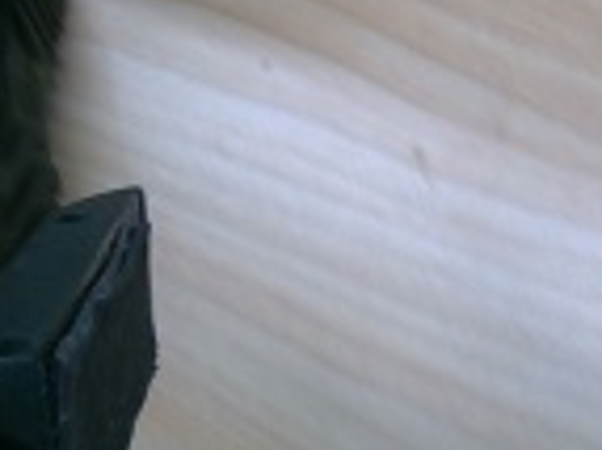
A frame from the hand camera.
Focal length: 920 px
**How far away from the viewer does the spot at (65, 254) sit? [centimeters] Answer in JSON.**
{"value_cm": 8.7}

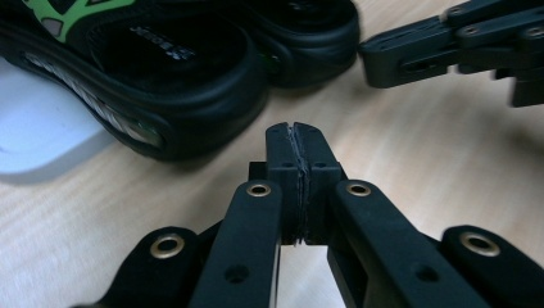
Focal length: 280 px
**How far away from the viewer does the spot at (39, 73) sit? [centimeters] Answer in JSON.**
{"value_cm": 13.4}

